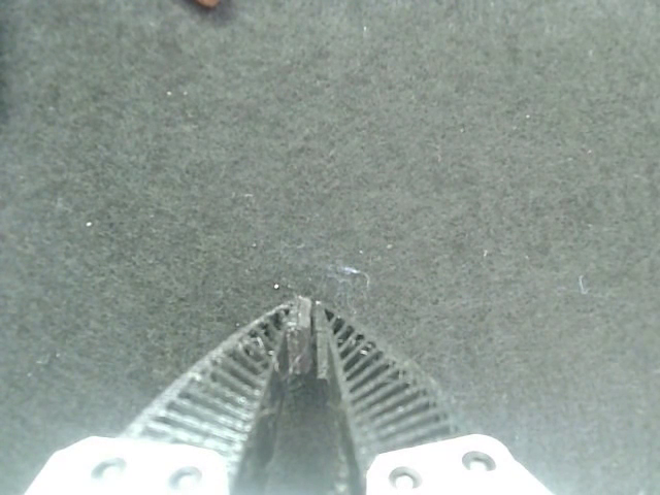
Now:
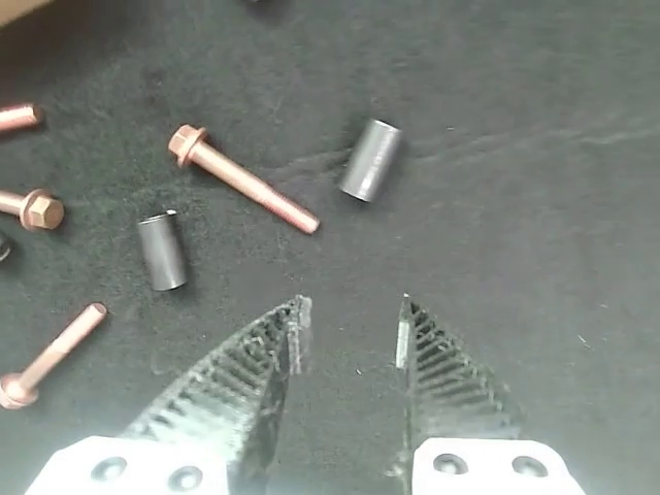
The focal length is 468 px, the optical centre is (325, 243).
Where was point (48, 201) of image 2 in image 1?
out of view
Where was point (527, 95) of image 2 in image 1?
out of view
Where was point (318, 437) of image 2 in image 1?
hidden
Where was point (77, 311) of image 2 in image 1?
out of view
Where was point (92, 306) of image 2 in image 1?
out of view
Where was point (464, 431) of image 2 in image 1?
on the gripper
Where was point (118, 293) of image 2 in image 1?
out of view
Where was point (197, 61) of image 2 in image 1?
out of view
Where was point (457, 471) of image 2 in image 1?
on the gripper
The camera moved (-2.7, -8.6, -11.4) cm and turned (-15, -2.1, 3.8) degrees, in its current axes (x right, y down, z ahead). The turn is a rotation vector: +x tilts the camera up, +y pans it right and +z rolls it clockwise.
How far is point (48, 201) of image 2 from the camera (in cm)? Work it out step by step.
In image 1: out of view, so can't triangulate
Depth by eye ~ 22.8 cm
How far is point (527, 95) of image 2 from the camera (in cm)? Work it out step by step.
In image 1: out of view, so can't triangulate
Depth by eye ~ 20.9 cm
